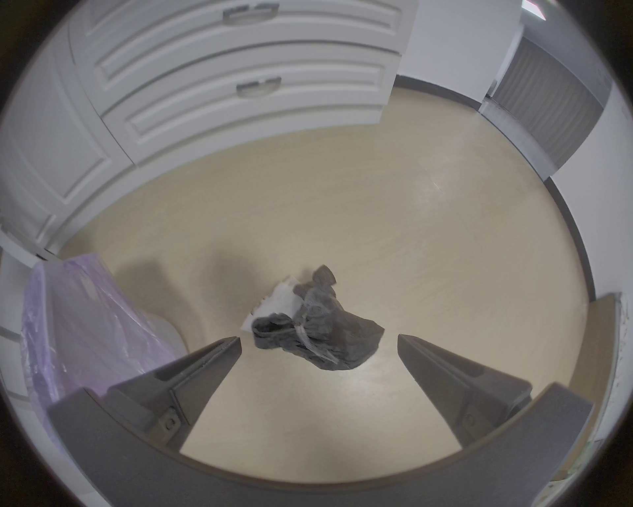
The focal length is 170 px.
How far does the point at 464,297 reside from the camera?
29.0 cm

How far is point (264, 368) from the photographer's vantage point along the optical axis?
0.768 ft

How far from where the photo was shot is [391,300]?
0.935ft

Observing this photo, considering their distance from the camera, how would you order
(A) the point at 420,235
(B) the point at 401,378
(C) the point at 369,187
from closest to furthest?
(B) the point at 401,378 < (A) the point at 420,235 < (C) the point at 369,187

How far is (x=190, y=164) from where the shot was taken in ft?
1.317

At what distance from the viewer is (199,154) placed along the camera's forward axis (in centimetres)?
40.1

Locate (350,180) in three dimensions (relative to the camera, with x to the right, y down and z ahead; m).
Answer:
(0.081, -0.177, 0.388)

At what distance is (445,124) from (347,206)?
2.800 feet

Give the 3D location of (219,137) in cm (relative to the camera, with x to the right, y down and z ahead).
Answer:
(-27.2, -32.7, 38.1)

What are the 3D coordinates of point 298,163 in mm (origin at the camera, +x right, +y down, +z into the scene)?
(-45, -229, 402)

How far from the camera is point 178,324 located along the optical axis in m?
0.247

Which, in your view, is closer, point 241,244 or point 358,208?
point 241,244

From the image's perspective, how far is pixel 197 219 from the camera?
1.081 ft

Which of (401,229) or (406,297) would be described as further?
(401,229)

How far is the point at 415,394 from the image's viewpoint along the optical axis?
221 mm

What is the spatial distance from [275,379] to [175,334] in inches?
7.45

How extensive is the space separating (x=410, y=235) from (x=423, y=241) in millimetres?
32

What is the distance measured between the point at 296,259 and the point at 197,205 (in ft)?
0.906

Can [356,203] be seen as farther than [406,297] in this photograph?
Yes

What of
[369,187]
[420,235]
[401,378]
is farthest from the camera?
[369,187]

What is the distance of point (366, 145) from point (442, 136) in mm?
451

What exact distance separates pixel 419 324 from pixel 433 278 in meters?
0.099

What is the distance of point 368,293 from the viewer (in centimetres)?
28.8
